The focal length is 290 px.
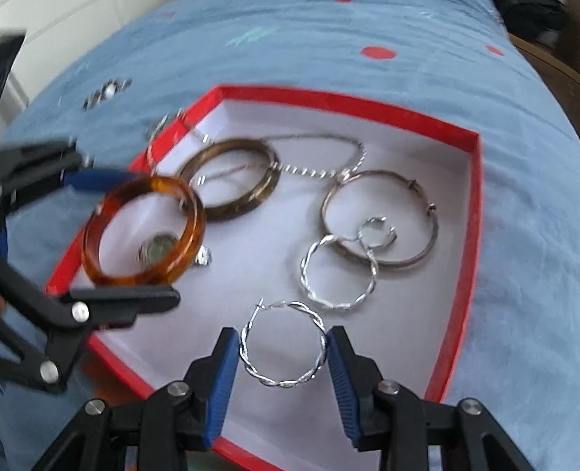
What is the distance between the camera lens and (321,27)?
364 mm

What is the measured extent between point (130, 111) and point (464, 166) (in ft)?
1.082

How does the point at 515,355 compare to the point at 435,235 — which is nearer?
the point at 515,355

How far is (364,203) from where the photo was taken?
167 millimetres

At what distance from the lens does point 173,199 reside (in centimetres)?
18.8

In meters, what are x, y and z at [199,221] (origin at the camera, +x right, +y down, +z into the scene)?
(-0.044, -0.007, 0.135)

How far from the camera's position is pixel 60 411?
11.2cm

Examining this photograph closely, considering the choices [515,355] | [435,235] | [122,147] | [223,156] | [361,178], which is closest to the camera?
[515,355]

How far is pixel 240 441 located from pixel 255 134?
206 mm

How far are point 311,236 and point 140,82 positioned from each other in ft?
1.130

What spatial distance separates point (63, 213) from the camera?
0.197m

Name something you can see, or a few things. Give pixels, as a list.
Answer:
- twisted silver hoop earring (283, 381)

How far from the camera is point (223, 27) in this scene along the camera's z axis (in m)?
0.415

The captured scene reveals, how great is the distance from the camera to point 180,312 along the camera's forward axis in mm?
143

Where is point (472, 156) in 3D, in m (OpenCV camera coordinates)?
(0.114, -0.052, 0.148)

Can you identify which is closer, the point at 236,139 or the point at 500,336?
the point at 500,336

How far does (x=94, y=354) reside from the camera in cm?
12.7

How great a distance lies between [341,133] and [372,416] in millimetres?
183
